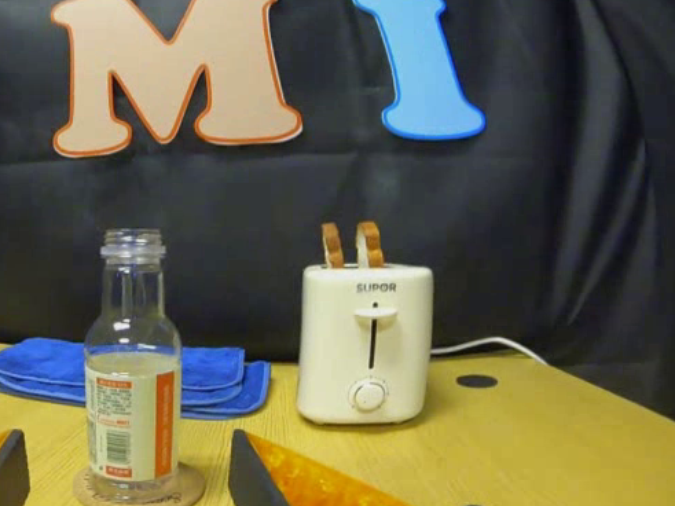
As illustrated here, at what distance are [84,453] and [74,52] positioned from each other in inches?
25.30

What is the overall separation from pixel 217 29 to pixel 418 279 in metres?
0.491

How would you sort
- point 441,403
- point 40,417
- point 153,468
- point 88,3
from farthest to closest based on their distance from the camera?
point 88,3 > point 441,403 > point 40,417 > point 153,468

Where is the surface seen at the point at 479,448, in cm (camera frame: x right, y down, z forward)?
(14.7, 18.5, 34.3)

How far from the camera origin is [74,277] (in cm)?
57.0

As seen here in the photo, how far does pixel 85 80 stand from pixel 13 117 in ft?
0.489

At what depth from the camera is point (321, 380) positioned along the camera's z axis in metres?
0.390

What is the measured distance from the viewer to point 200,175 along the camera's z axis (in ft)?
1.902

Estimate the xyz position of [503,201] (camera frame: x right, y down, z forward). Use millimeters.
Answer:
(270, -84, 648)

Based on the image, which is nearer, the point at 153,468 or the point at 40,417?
the point at 153,468

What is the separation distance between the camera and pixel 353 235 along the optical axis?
2.033ft

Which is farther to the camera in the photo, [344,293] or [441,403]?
[441,403]

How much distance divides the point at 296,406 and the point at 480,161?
465 millimetres

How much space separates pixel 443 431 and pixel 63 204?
23.96 inches

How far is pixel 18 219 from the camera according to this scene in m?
0.546

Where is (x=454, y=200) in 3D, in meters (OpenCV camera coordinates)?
(0.180, -0.084, 0.637)

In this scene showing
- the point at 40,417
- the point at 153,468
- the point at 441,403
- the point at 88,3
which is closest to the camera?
the point at 153,468

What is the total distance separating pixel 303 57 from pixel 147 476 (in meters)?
0.609

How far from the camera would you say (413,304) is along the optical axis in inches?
15.38

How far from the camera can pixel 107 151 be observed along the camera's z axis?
555 mm

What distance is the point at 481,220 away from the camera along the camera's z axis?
645 mm

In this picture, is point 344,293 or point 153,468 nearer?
point 153,468

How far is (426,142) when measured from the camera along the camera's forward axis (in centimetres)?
62.5
